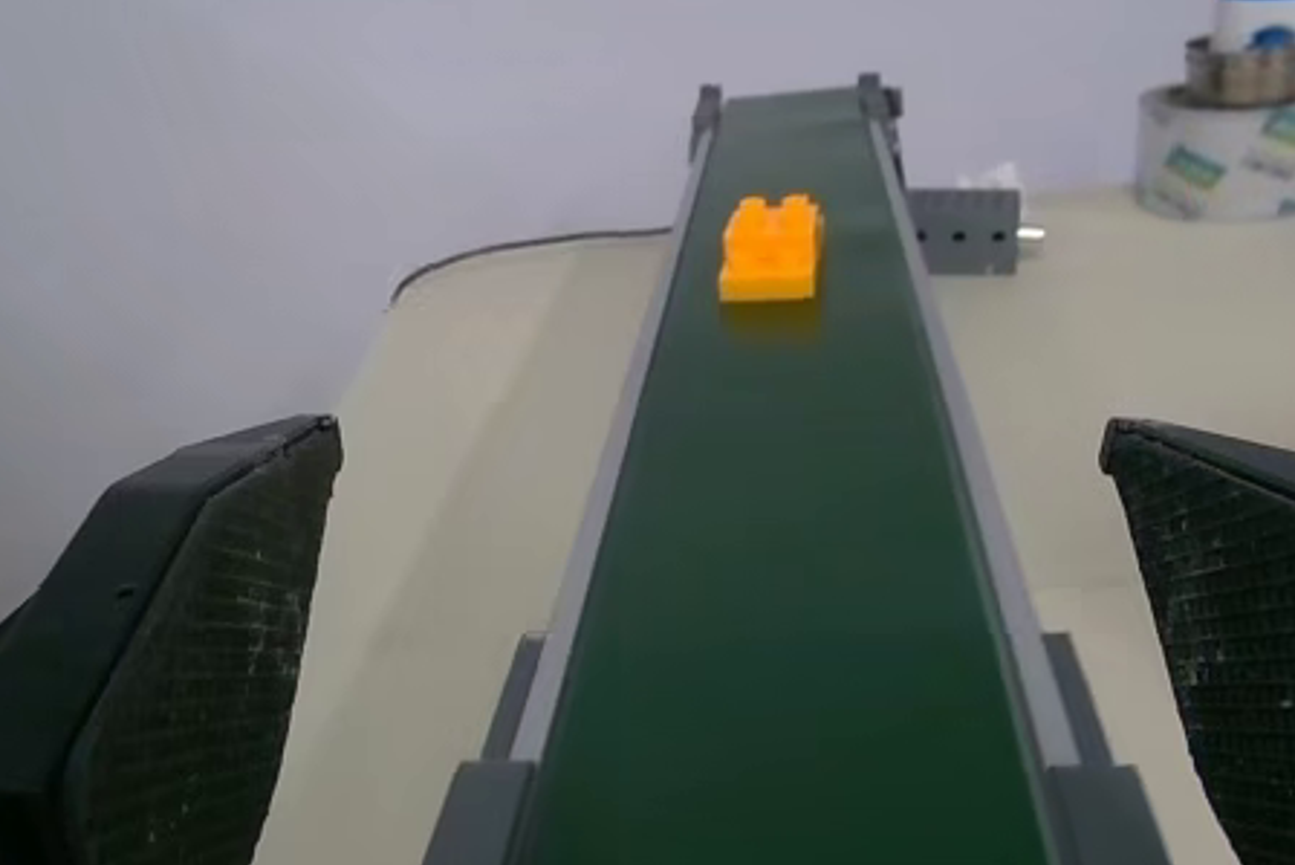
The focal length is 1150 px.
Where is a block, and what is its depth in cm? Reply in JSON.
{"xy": [770, 247], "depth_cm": 36.5}
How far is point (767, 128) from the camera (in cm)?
61.5
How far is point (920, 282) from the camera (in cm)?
36.1
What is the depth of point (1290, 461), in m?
0.085
